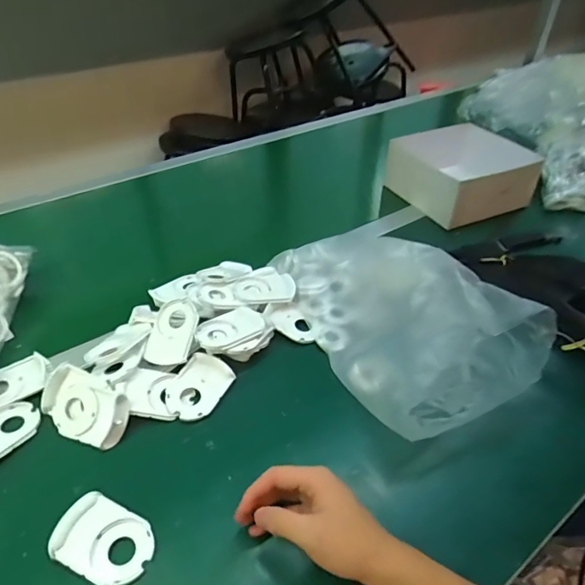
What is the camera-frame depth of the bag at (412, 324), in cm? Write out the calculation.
Edge pixels: (270, 260), (518, 395)
Physical span parallel to the image plane ~ 36.4 cm
Span in the image = sqrt((518 - 270)**2 + (395 - 260)**2) = 282 px
Focal length ~ 450 px
Depth = focal length * physical span / span in the image = 450 * 36.4 / 282 = 58.1 cm
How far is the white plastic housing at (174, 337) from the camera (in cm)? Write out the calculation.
Edge pixels: (184, 299), (163, 366)
Physical span parallel to the image plane ~ 8.6 cm
Span in the image = sqrt((184 - 163)**2 + (366 - 299)**2) = 70 px
Depth = focal length * physical span / span in the image = 450 * 8.6 / 70 = 55.3 cm
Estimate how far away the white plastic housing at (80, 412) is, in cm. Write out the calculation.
Edge pixels: (42, 391), (127, 424)
Physical span parallel to the image plane ~ 9.9 cm
Span in the image = sqrt((127 - 42)**2 + (424 - 391)**2) = 91 px
Depth = focal length * physical span / span in the image = 450 * 9.9 / 91 = 49.0 cm
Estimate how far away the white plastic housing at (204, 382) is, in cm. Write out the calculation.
Edge pixels: (220, 359), (174, 414)
Physical span parallel to the image plane ~ 8.3 cm
Span in the image = sqrt((220 - 174)**2 + (414 - 359)**2) = 72 px
Depth = focal length * physical span / span in the image = 450 * 8.3 / 72 = 51.9 cm
